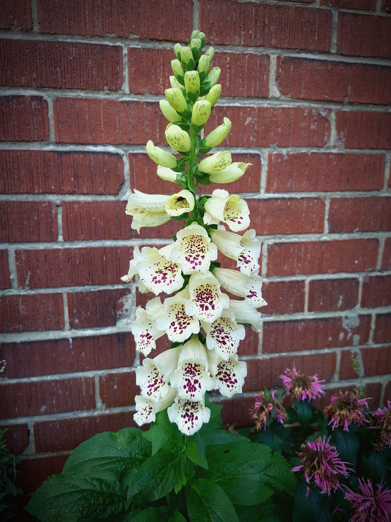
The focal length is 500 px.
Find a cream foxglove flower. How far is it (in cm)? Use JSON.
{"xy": [192, 372], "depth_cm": 46.3}
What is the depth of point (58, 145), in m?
0.621
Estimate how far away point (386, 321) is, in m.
0.756
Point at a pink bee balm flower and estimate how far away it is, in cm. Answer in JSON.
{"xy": [322, 464], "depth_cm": 53.8}
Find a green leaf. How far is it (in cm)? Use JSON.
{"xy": [108, 454], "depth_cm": 54.0}
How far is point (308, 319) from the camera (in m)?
0.729
